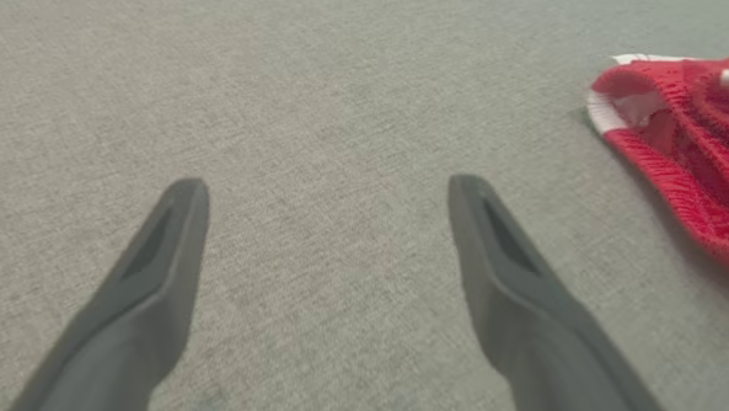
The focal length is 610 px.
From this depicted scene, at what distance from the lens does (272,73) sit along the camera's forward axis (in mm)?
249

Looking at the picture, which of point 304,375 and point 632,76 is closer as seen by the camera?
point 304,375

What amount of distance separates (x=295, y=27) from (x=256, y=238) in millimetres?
136

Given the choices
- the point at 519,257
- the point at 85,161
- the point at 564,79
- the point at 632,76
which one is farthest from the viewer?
the point at 564,79

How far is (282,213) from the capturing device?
192 mm

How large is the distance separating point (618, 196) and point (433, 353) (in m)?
0.105

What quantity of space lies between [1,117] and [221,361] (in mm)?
124

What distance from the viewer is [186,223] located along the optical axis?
9.0cm

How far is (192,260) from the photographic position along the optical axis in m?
0.089

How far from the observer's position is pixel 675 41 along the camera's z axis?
0.341 metres

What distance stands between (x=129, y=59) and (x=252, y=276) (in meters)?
0.124

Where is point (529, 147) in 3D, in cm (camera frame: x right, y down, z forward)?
(6.3, -2.2, 24.0)

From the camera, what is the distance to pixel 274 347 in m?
0.160

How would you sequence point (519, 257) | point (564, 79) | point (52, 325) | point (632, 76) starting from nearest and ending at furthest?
point (519, 257)
point (52, 325)
point (632, 76)
point (564, 79)

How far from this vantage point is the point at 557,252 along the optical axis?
204 mm

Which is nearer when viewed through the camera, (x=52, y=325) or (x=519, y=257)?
(x=519, y=257)

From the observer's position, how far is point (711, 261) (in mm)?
218

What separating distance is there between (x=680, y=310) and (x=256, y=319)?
131 mm

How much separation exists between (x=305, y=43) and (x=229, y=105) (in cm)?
6.2

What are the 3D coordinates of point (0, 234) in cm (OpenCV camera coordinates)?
(-10.2, 0.9, 16.9)

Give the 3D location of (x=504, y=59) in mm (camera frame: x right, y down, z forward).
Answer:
(67, -69, 289)

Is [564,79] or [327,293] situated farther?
[564,79]

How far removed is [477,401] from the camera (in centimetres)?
16.2
